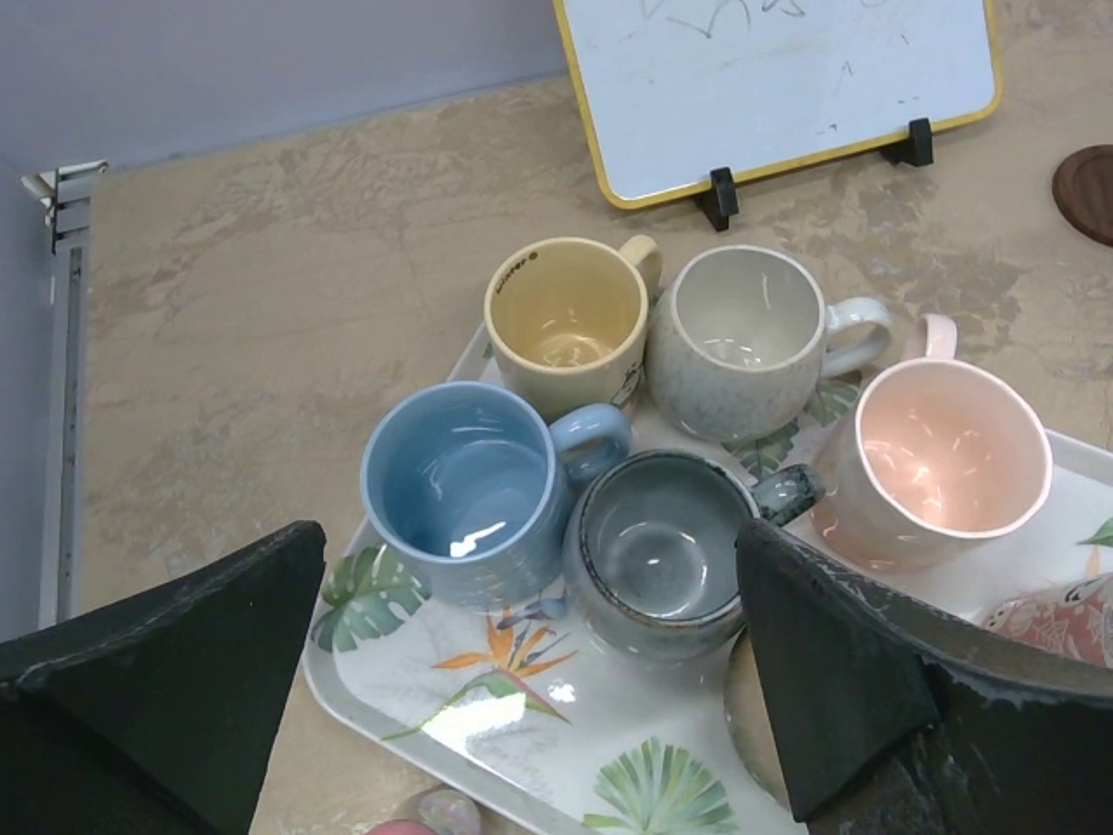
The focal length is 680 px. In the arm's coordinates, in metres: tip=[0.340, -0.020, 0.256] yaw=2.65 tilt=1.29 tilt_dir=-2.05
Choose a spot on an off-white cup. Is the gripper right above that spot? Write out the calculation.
Off-white cup: pixel (566, 308)
Spot straight below the gripper: (568, 664)
Error right in the picture ~ 0.002 m
Error up in the picture ~ 0.183 m
Picture right, in the arm's axes = (cos(yaw), sin(yaw)) = (cos(2.65), sin(2.65)) = (-0.882, 0.472)
Picture up, in the arm's axes = (-sin(yaw), cos(yaw)) = (-0.472, -0.882)
Move = error right * picture right + error up * picture up = 0.002 * (-0.882, 0.472) + 0.183 * (-0.472, -0.882) = (-0.088, -0.160) m
Goal = tip + move = (0.340, -0.020) + (-0.088, -0.160) = (0.252, -0.180) m
Length of the move = sqrt((-0.088)**2 + (-0.160)**2) = 0.183 m
Lined up (within 0.02 m)? 0.183 >= 0.02, so no
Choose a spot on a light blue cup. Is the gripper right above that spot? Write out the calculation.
Light blue cup: pixel (465, 477)
Spot straight below the gripper: (568, 664)
Error right in the picture ~ -0.056 m
Error up in the picture ~ 0.097 m
Picture right, in the arm's axes = (cos(yaw), sin(yaw)) = (cos(2.65), sin(2.65)) = (-0.882, 0.472)
Picture up, in the arm's axes = (-sin(yaw), cos(yaw)) = (-0.472, -0.882)
Move = error right * picture right + error up * picture up = -0.056 * (-0.882, 0.472) + 0.097 * (-0.472, -0.882) = (0.004, -0.112) m
Goal = tip + move = (0.340, -0.020) + (0.004, -0.112) = (0.344, -0.132) m
Length of the move = sqrt(0.004**2 + (-0.112)**2) = 0.112 m
Lined up (within 0.02 m)? 0.112 >= 0.02, so no
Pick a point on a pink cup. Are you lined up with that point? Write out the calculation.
Pink cup: pixel (933, 468)
Spot straight below the gripper: (568, 664)
Error right in the picture ~ 0.196 m
Error up in the picture ~ 0.092 m
Picture right, in the arm's axes = (cos(yaw), sin(yaw)) = (cos(2.65), sin(2.65)) = (-0.882, 0.472)
Picture up, in the arm's axes = (-sin(yaw), cos(yaw)) = (-0.472, -0.882)
Move = error right * picture right + error up * picture up = 0.196 * (-0.882, 0.472) + 0.092 * (-0.472, -0.882) = (-0.216, 0.011) m
Goal = tip + move = (0.340, -0.020) + (-0.216, 0.011) = (0.124, -0.009) m
Length of the move = sqrt((-0.216)**2 + 0.011**2) = 0.216 m
Lined up (within 0.02 m)? 0.216 >= 0.02, so no
